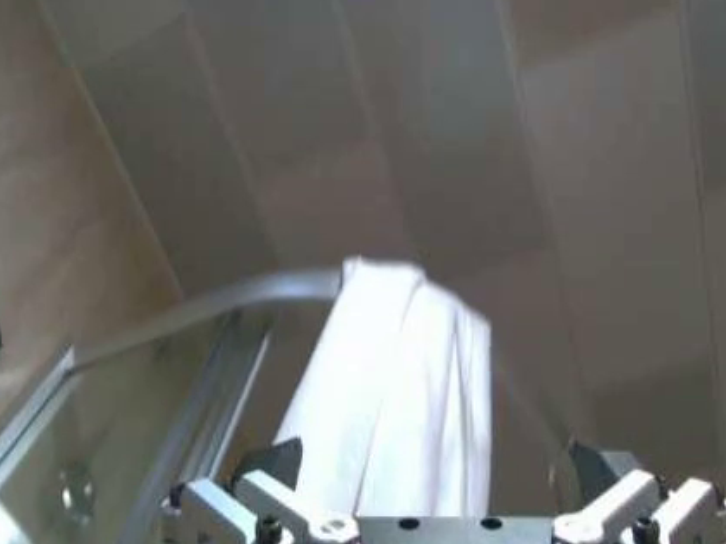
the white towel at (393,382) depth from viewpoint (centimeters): 66.2
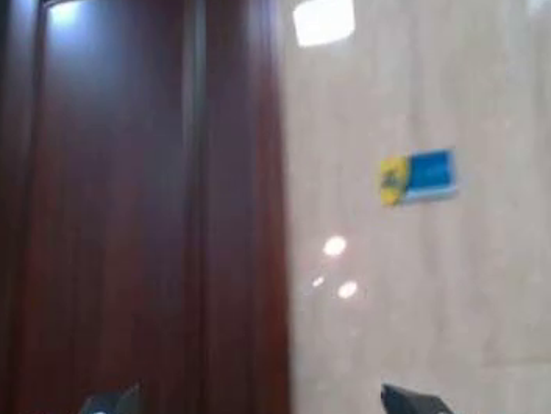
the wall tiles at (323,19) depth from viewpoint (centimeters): 92.4
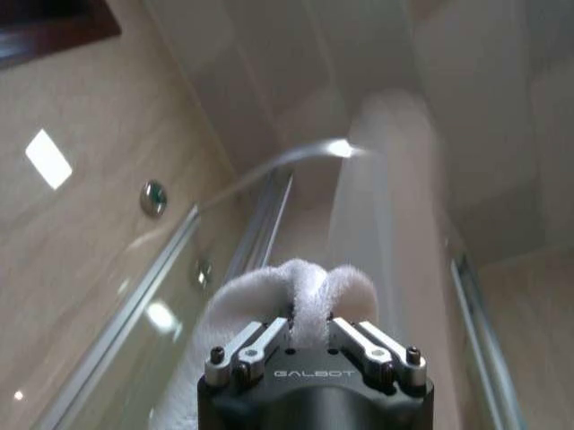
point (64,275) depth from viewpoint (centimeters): 69.7
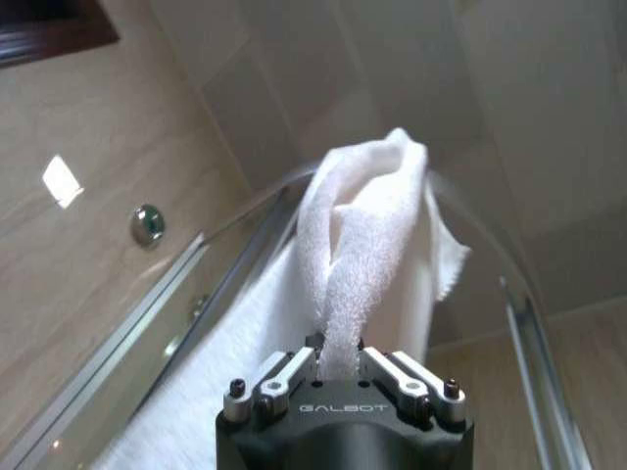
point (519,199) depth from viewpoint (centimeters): 103.8
